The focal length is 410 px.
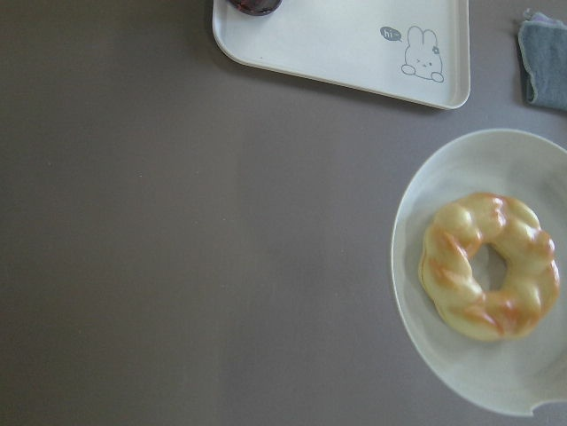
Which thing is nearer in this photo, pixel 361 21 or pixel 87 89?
pixel 87 89

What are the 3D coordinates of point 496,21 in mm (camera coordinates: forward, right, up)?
(532, 276, 251)

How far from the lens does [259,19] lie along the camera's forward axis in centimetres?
40.6

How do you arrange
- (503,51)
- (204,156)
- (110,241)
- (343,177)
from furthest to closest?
(503,51), (343,177), (204,156), (110,241)

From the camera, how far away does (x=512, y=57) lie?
0.54m

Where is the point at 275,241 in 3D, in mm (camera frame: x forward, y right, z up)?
(389, -8, -25)

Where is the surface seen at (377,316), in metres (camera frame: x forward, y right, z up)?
(0.419, 0.095, -0.102)

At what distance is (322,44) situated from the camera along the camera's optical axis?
0.43m

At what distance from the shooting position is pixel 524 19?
55.2 centimetres

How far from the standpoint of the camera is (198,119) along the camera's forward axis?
0.38m

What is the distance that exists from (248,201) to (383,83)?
20.4 centimetres

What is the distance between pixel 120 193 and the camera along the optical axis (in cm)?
34.4

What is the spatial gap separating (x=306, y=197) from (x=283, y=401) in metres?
0.19

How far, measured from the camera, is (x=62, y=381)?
1.028 feet

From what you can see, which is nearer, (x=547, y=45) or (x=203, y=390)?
(x=203, y=390)

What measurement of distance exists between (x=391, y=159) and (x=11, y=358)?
0.39 metres

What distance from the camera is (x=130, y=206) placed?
0.35m

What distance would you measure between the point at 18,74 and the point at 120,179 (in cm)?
11.2

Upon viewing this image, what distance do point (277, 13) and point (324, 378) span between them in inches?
14.17

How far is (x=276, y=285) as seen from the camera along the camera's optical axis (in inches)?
15.12

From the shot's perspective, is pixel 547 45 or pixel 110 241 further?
pixel 547 45

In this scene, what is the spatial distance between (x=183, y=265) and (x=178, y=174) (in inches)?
3.15

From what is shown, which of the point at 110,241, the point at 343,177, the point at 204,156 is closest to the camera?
the point at 110,241
